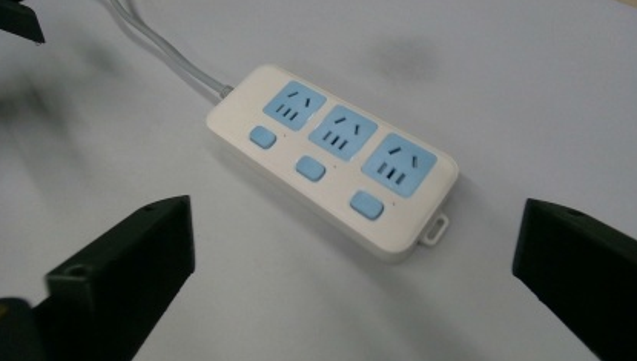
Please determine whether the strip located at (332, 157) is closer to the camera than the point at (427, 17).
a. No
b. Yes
b
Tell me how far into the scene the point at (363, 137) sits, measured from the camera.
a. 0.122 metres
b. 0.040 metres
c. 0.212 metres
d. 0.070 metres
c
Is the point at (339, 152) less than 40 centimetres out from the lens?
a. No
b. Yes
b
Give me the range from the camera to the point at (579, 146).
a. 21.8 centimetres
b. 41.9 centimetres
a
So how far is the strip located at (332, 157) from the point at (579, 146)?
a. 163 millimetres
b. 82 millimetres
a
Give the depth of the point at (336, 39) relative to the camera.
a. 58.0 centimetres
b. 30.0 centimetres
b
